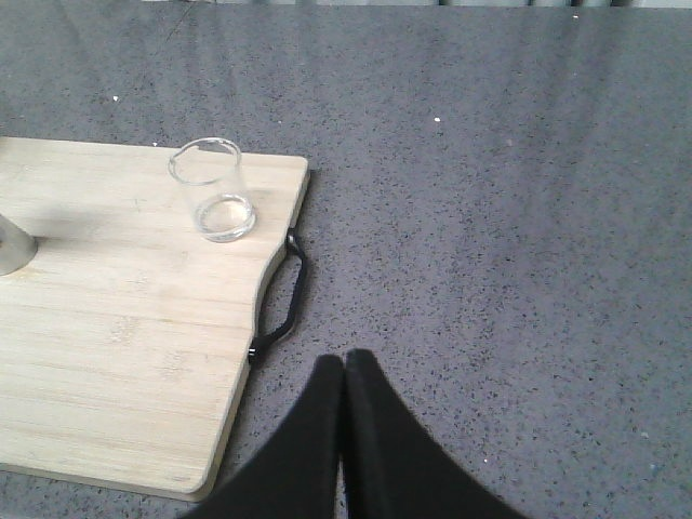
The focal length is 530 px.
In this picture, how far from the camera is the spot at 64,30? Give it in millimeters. 673 mm
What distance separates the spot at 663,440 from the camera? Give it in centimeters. 29.7 cm
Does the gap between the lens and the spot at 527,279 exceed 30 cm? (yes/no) Yes
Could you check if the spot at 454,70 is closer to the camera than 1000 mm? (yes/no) Yes
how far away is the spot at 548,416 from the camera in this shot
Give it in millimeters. 310 mm
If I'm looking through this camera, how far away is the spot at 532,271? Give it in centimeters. 38.2 cm
